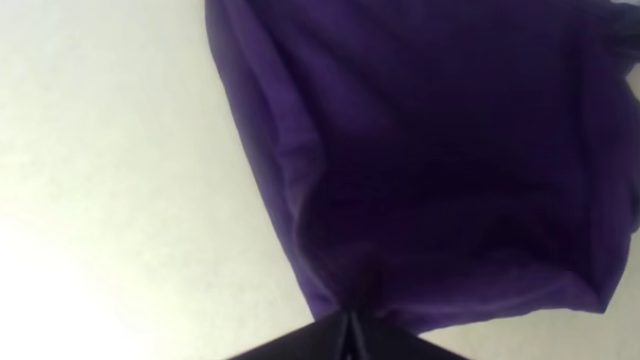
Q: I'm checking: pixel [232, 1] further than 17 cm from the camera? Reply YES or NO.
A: YES
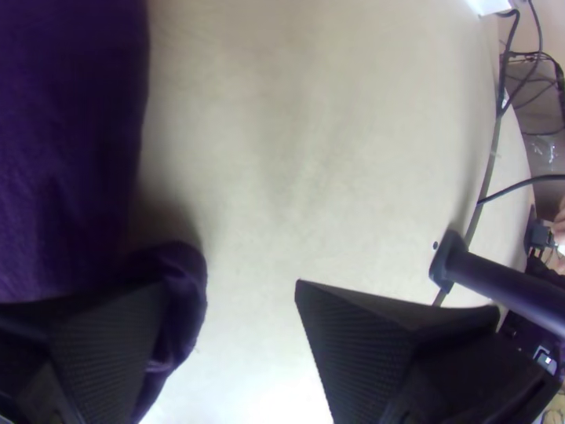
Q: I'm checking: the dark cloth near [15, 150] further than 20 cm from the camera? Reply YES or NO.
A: NO
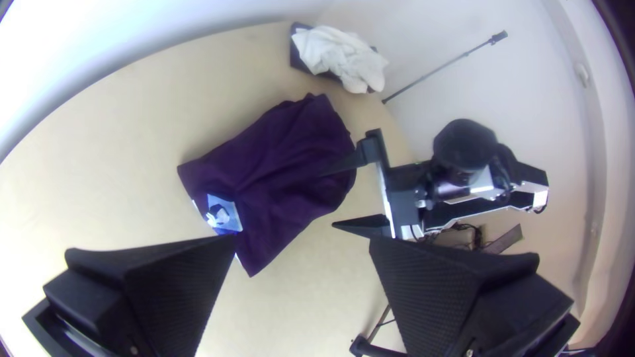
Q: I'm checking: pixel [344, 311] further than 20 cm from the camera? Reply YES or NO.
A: YES
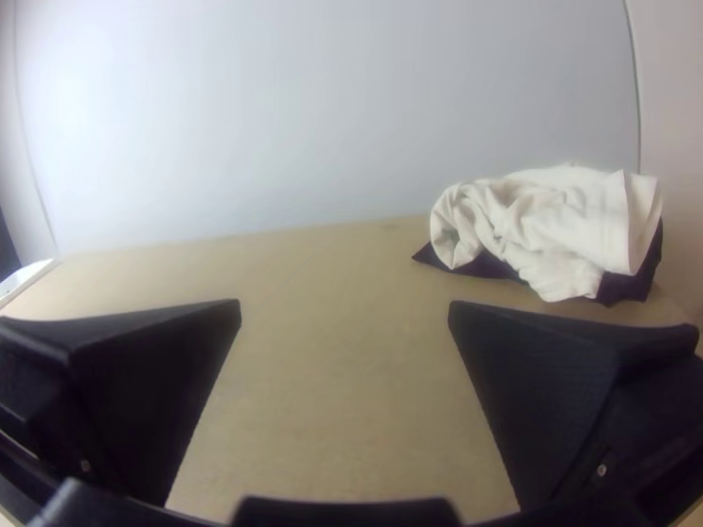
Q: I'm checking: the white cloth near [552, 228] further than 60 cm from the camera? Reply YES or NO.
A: NO
